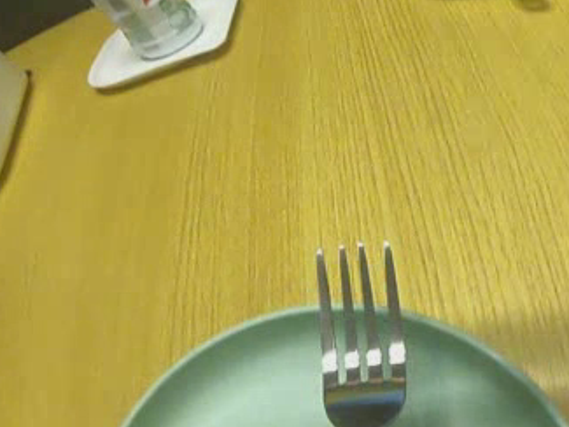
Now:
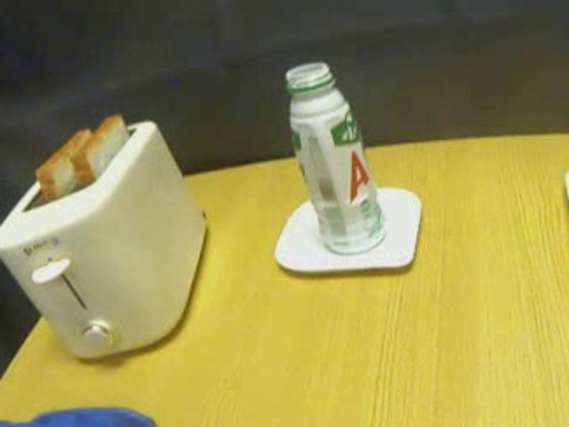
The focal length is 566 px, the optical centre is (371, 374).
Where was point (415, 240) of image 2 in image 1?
[231, 24]
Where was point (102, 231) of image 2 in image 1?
out of view
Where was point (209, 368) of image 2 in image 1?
[29, 209]
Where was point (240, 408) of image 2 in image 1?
[58, 237]
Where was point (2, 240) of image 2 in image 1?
out of view
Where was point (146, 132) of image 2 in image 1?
out of view
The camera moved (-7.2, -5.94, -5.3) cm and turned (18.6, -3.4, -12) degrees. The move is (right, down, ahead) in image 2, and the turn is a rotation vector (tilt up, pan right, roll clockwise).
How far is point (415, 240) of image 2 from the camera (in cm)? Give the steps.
Same point in image 1: (231, 24)
Lens distortion: too large to triangulate
Depth ≈ 47.6 cm
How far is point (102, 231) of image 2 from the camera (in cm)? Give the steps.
Same point in image 1: out of view, so can't triangulate
Depth ≈ 34.3 cm
